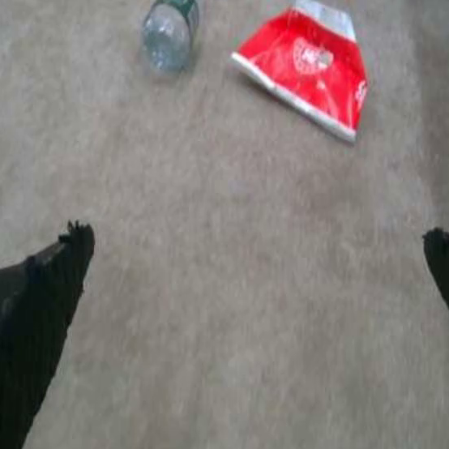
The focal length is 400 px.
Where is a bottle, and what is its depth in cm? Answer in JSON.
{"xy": [169, 28], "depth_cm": 43.8}
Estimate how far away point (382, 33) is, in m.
0.61
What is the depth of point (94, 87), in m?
0.46
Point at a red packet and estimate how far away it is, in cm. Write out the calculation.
Position in the image: (305, 57)
Opposite edges: (265, 24), (367, 91)
Span in pixels = sqrt((367 - 265)**2 + (91 - 24)**2) = 122 px
True span ~ 14.1 cm
Depth = focal length * true span / span in pixels = 400 * 14.1 / 122 = 46.2 cm
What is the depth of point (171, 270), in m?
0.34
